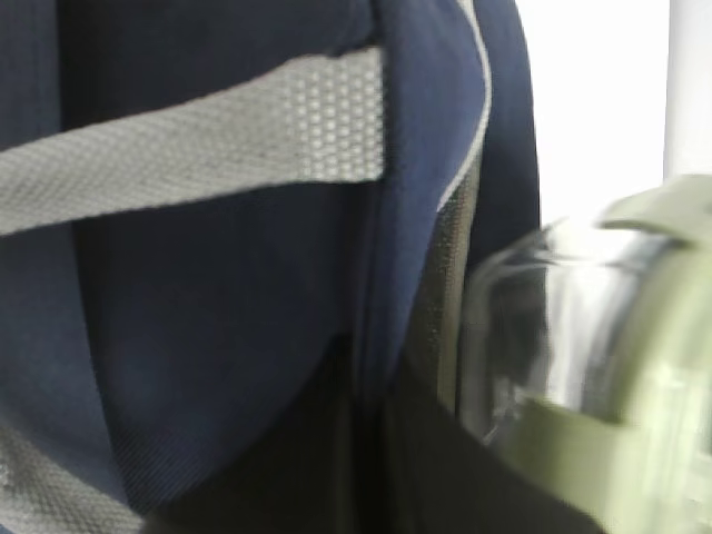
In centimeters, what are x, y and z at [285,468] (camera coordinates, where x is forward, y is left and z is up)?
(6.8, 0.9, -2.7)

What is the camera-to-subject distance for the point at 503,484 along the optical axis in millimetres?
65

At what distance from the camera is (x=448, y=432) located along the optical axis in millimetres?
79

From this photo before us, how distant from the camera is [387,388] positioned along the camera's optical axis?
9.3 centimetres

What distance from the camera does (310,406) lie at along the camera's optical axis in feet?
0.281

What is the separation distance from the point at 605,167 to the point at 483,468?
582mm

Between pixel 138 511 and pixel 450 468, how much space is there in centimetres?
10.4

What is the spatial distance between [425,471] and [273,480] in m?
0.019

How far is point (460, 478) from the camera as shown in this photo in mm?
66

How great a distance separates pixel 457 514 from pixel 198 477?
0.324 feet

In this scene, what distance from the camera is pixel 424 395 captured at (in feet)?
0.298

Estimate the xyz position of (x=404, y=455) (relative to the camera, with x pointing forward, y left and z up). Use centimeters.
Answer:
(7.3, -0.6, -2.7)

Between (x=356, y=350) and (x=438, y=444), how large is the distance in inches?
1.28

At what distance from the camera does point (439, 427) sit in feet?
0.265

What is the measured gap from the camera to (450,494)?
6.2cm

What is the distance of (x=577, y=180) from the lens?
0.552 m

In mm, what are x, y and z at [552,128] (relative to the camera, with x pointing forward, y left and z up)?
(519, -185, 113)
